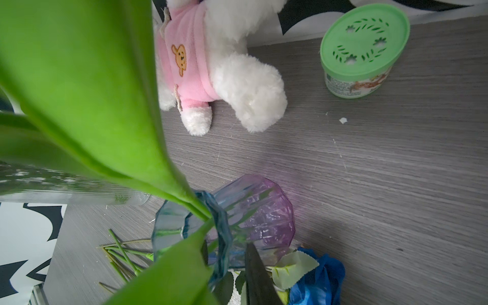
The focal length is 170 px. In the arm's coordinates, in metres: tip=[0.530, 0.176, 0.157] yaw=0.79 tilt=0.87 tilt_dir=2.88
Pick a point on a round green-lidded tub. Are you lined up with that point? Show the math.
Round green-lidded tub: pixel (365, 39)
Spot straight below the gripper: (236, 251)
Gap right in the picture ~ 0.091 m
Gap up in the picture ~ 0.162 m
Picture right, in the arm's axes = (cos(yaw), sin(yaw)) = (cos(0.79), sin(0.79)) = (0.704, 0.710)
Picture up, in the arm's axes = (-sin(yaw), cos(yaw)) = (-0.710, 0.704)
Move = gap right * picture right + gap up * picture up = 0.091 * (0.704, 0.710) + 0.162 * (-0.710, 0.704) = (-0.051, 0.179) m
New position = tip + move = (0.530, 0.176) + (-0.051, 0.179) = (0.479, 0.355) m
Distance to move = sqrt((-0.051)**2 + 0.179**2) = 0.186 m
Lined up (within 0.02 m)? 0.186 >= 0.02, so no
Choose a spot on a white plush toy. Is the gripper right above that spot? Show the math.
White plush toy: pixel (207, 69)
Spot straight below the gripper: (236, 251)
Gap right in the picture ~ -0.076 m
Gap up in the picture ~ 0.183 m
Picture right, in the arm's axes = (cos(yaw), sin(yaw)) = (cos(0.79), sin(0.79)) = (0.704, 0.710)
Picture up, in the arm's axes = (-sin(yaw), cos(yaw)) = (-0.710, 0.704)
Move = gap right * picture right + gap up * picture up = -0.076 * (0.704, 0.710) + 0.183 * (-0.710, 0.704) = (-0.183, 0.075) m
New position = tip + move = (0.530, 0.176) + (-0.183, 0.075) = (0.347, 0.251) m
Distance to move = sqrt((-0.183)**2 + 0.075**2) = 0.198 m
Lined up (within 0.02 m)? 0.198 >= 0.02, so no
